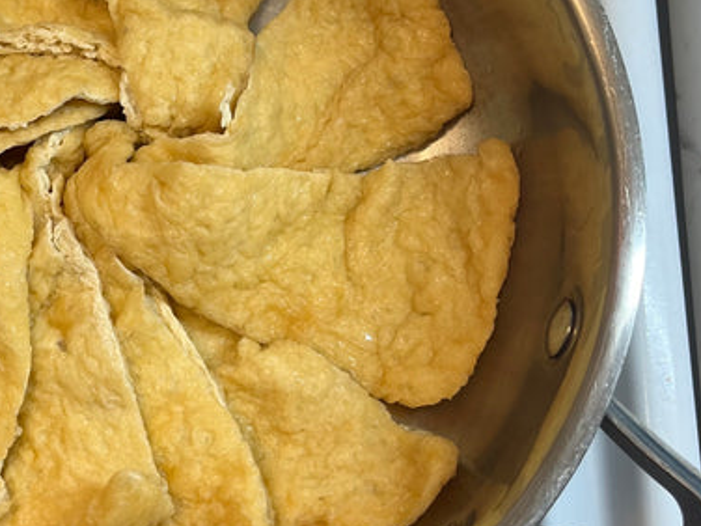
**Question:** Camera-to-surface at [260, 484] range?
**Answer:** The depth is 0.356 metres.

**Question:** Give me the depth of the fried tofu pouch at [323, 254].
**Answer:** The depth is 0.374 metres.

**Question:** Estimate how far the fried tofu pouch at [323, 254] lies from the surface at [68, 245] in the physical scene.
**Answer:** It comes to 0.061 metres.

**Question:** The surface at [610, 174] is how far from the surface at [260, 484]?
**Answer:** Best guess: 0.104 metres.

